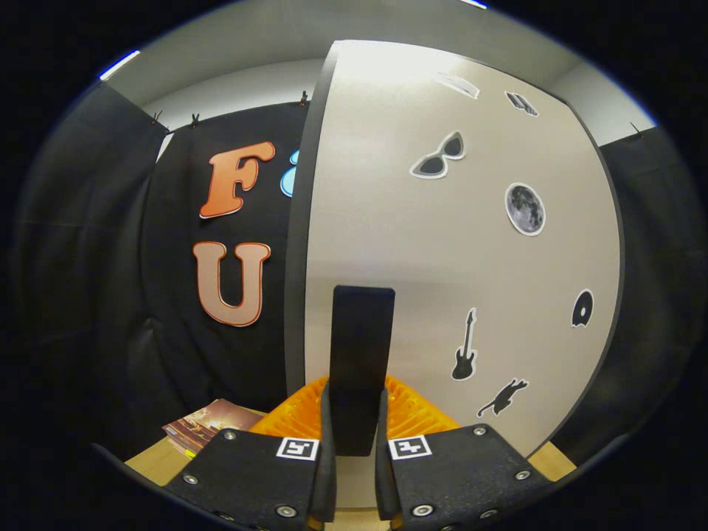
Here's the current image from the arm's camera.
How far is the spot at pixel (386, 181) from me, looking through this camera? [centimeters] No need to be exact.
15 cm
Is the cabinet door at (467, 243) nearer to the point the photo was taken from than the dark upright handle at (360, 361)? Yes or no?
no
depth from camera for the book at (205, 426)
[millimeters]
363 mm
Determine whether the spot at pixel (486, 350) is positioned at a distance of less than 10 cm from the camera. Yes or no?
no
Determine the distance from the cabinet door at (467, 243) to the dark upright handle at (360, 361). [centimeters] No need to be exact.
11 cm
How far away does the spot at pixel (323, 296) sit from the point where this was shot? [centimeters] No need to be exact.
15 cm
